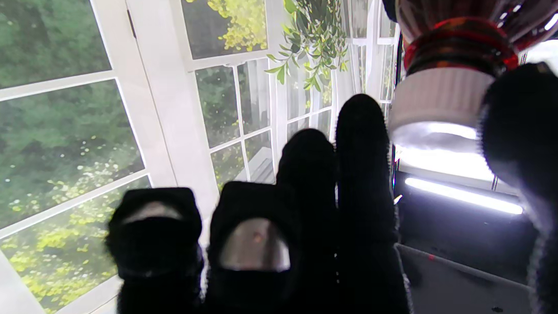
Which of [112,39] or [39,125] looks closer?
[39,125]

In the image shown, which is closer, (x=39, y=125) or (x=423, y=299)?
(x=39, y=125)

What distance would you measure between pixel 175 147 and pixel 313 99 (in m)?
0.455

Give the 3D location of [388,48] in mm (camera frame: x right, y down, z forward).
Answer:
(459, -455, 1170)

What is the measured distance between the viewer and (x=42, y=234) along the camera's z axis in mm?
404

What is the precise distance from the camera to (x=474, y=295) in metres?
2.314

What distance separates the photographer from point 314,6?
73.4 centimetres

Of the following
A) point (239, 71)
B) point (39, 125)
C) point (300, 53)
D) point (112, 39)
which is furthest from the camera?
point (300, 53)

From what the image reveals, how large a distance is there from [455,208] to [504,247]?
494mm

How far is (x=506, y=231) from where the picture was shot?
243.6cm

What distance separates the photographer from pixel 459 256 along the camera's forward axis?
256.8cm

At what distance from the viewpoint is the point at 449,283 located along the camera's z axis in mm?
2462

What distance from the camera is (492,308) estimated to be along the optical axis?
2.192 meters

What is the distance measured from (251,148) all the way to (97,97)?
1.173 feet

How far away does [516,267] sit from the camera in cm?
227.1

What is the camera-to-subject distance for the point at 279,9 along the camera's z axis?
62.7cm

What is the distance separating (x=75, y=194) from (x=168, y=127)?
0.176 metres

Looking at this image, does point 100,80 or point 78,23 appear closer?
point 78,23

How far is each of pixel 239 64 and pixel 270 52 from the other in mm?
96

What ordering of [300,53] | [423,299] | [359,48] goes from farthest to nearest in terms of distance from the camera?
[423,299] → [359,48] → [300,53]

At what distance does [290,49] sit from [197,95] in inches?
11.16

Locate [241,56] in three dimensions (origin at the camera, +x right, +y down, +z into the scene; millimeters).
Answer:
(-78, -210, 587)

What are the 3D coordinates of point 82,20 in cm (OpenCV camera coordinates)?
(-26.3, -18.2, 37.1)
